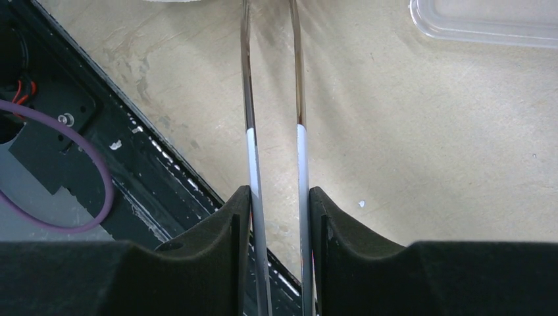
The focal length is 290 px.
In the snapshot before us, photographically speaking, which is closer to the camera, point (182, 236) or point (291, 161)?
point (182, 236)

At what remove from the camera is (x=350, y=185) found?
25.1cm

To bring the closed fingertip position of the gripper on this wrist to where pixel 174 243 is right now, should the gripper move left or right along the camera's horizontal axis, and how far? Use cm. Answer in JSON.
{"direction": "left", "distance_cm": 2.8}

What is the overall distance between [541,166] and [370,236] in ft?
0.746

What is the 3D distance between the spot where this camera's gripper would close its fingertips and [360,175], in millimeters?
119

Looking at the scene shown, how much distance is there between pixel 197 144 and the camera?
0.876ft

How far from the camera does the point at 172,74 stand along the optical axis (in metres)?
0.258

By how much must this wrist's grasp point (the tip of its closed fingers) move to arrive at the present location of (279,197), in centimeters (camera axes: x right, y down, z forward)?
(-0.3, 1.7, 11.4)

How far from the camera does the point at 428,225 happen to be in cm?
24.6

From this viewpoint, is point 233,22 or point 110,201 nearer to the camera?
point 233,22

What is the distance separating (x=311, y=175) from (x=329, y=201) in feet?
0.446

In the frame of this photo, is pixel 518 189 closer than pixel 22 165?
Yes

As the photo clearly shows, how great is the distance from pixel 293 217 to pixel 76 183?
0.224 metres

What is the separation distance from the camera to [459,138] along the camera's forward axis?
22.8cm

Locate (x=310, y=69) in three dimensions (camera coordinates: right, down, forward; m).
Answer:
(0.022, -0.077, 0.238)

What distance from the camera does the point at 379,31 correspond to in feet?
0.734

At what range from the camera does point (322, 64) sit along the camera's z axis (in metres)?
0.235

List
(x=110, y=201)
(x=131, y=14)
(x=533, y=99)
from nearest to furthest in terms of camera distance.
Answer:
(x=533, y=99)
(x=131, y=14)
(x=110, y=201)

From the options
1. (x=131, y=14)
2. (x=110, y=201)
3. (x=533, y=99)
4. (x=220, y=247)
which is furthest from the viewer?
(x=110, y=201)

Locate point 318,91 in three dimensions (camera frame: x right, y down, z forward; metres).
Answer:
(0.029, -0.060, 0.240)

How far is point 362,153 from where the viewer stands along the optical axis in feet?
0.799

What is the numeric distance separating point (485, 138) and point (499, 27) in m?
0.083

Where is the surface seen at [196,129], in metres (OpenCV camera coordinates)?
(-0.082, -0.030, 0.264)

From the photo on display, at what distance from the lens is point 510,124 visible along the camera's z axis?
220mm

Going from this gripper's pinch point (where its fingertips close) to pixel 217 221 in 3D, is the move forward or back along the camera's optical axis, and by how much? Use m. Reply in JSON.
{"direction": "back", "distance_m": 0.053}

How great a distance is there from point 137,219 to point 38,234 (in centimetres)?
12.6

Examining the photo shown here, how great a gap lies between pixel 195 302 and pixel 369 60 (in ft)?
0.724
